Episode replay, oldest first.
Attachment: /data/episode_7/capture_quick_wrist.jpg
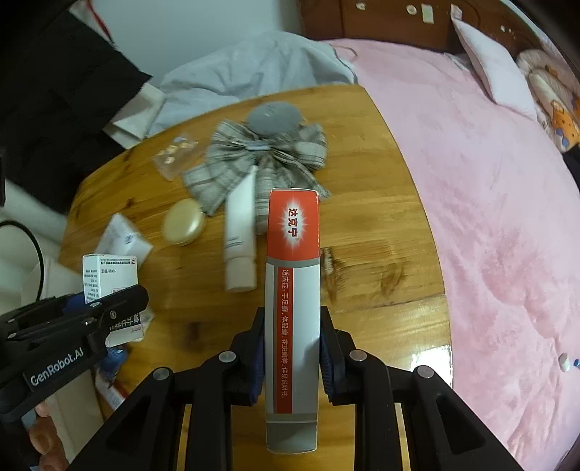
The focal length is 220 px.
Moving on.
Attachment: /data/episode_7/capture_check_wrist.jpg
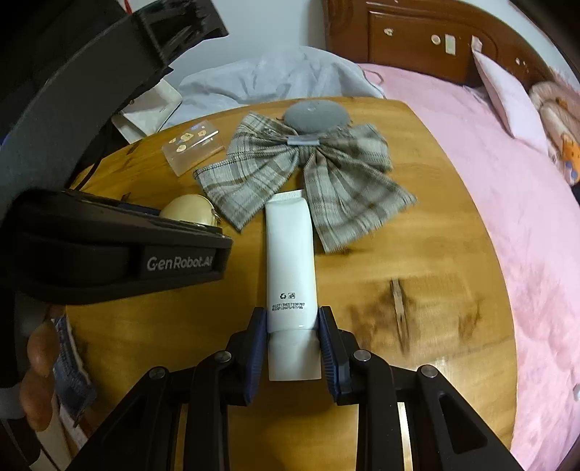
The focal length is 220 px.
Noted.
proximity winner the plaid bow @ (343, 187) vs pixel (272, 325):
Pixel (272, 325)
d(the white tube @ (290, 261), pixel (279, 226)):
2.6 centimetres
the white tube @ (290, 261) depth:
12.5 centimetres
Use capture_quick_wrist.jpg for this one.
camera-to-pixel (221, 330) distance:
18.1 centimetres
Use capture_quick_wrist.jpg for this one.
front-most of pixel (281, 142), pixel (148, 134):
Pixel (281, 142)
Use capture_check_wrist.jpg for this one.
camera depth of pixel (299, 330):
10.8 centimetres
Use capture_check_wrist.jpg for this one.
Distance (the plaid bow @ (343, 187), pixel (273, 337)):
10.6 centimetres
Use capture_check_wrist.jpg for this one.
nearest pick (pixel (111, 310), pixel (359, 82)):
Pixel (111, 310)
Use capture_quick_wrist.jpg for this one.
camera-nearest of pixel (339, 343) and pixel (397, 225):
Pixel (339, 343)
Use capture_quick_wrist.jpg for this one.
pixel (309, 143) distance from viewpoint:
19.5 centimetres
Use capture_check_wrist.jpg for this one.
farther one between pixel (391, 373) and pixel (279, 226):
Pixel (279, 226)
